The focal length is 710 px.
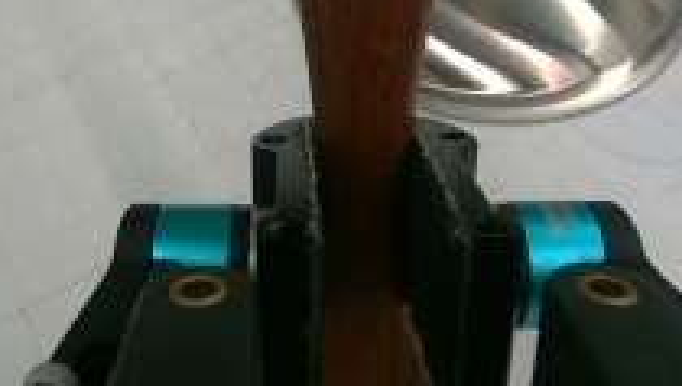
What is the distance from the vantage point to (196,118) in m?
0.235

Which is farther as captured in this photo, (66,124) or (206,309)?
(66,124)

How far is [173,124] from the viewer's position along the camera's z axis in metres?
0.233

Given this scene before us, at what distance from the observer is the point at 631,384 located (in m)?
0.058

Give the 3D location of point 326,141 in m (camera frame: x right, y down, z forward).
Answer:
(-0.002, -0.007, 0.090)

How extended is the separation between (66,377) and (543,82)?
0.201 m

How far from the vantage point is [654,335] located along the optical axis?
6.4 centimetres

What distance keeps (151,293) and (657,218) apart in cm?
18.4

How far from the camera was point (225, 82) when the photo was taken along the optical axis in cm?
24.2

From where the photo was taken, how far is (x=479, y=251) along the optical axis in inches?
2.93

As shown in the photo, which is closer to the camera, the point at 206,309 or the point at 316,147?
the point at 206,309

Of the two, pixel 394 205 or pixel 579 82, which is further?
pixel 579 82

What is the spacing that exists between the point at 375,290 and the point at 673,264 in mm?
139

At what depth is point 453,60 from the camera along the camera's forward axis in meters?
0.240

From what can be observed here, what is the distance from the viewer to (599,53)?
24.0 centimetres

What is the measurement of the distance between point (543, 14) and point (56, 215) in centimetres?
17.7

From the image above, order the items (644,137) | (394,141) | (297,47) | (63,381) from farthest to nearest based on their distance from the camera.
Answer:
1. (297,47)
2. (644,137)
3. (394,141)
4. (63,381)

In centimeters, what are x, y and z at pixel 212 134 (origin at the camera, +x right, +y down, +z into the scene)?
(-4.3, -2.0, 23.1)

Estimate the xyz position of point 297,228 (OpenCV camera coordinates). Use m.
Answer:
(-0.005, 0.004, 0.075)

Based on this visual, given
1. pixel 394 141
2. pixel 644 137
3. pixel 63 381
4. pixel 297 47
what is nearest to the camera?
pixel 63 381

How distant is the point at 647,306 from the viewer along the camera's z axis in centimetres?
6.8

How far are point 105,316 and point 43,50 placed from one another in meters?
0.209

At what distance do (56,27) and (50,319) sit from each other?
0.118 m
